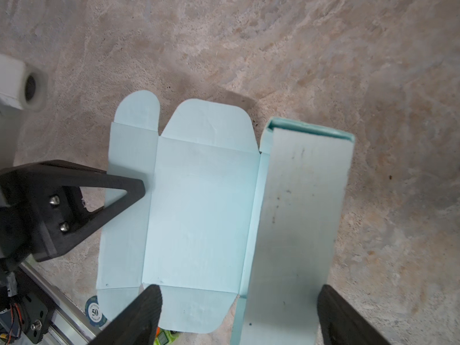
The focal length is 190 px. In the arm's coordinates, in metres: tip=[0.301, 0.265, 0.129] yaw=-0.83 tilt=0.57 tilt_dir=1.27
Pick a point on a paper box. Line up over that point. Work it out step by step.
Paper box: at (228, 231)
Going straight down, the gripper lands at: (266, 238)
Error right in the picture ≈ -0.036 m
Error up in the picture ≈ 0.008 m
Picture right, in the arm's axes = (cos(yaw), sin(yaw)) = (cos(-0.83), sin(-0.83)) = (0.675, -0.738)
Picture up, in the arm's axes = (-sin(yaw), cos(yaw)) = (0.738, 0.675)
Move = error right * picture right + error up * picture up = -0.036 * (0.675, -0.738) + 0.008 * (0.738, 0.675) = (-0.018, 0.032) m
Goal = tip + move = (0.301, 0.265) + (-0.018, 0.032) = (0.283, 0.297) m
Distance to move = sqrt((-0.018)^2 + 0.032^2) = 0.037 m
Lined up before moving (within 0.02 m)? 0.037 >= 0.02, so no
